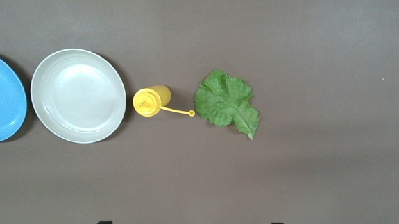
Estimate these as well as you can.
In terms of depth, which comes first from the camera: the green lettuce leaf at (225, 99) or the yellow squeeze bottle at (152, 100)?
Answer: The yellow squeeze bottle.
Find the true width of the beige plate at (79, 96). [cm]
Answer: 19.7 cm.
